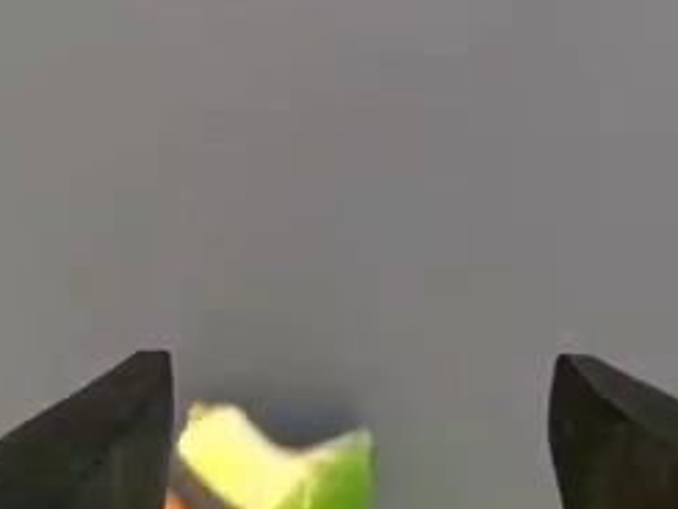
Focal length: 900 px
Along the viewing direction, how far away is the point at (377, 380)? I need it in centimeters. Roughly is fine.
18cm
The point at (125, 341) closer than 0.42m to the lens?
Yes
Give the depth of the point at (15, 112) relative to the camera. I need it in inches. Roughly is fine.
7in
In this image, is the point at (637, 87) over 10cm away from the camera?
Yes
